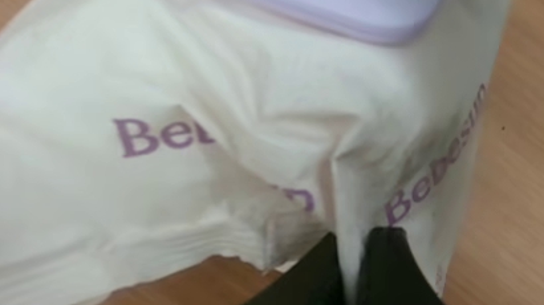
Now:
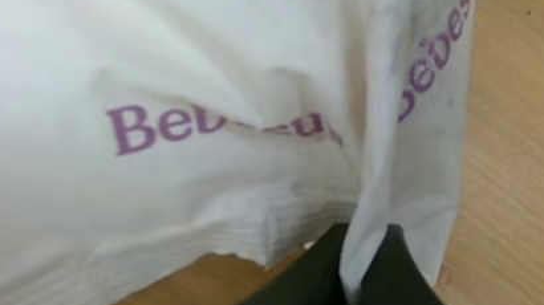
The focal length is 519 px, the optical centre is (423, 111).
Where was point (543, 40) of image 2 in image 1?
[517, 154]
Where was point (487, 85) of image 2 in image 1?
[466, 199]
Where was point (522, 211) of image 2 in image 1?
out of view
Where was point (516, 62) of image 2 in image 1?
[492, 176]
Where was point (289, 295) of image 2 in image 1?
on the gripper
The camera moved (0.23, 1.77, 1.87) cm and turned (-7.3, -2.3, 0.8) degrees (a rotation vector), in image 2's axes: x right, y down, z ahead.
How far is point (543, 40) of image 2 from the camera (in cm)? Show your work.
Same point in image 1: (517, 154)
Lens distortion: small
With the camera's turn undone = (517, 154) rotated by (7.3, 2.3, -0.8) degrees = (539, 86)
Disparity in y = 86 - 40 = 46 px
Pixels from centre = 86 - 111 = -25 px
Depth = (focal length * move down - pixels from centre * move ahead) / disparity = (519 * 1.77 - (-25) * 1.87) / 46 = (918.63 - (-46.75)) / 46 = 965.38 / 46 = 21.0 cm
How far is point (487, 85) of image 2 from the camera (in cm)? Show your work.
Same point in image 1: (466, 199)
Lens distortion: small
With the camera's turn undone = (466, 199) rotated by (7.3, 2.3, -0.8) degrees = (487, 132)
Disparity in y = 132 - 85 = 47 px
Pixels from centre = 132 - 111 = 21 px
Depth = (focal length * move down - pixels from centre * move ahead) / disparity = (519 * 1.77 - 21 * 1.87) / 47 = (918.63 - 39.27) / 47 = 879.36 / 47 = 18.7 cm
